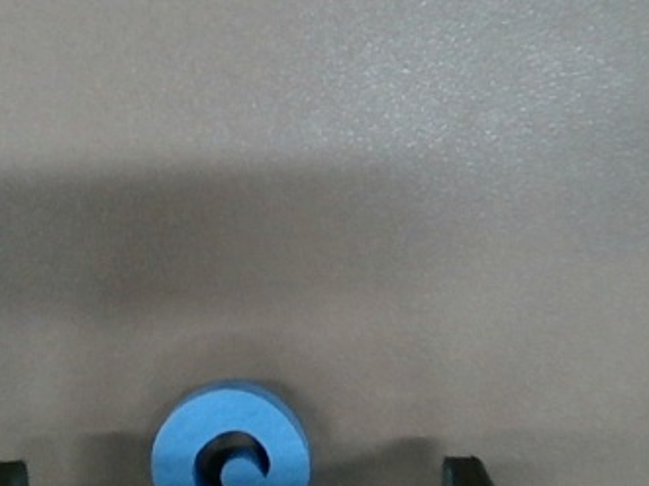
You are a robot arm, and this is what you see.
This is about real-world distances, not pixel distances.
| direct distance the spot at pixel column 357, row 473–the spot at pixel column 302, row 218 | 5cm |
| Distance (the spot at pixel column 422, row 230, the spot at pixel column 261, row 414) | 5cm |
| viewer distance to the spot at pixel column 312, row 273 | 16cm |
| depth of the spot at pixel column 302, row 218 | 16cm |
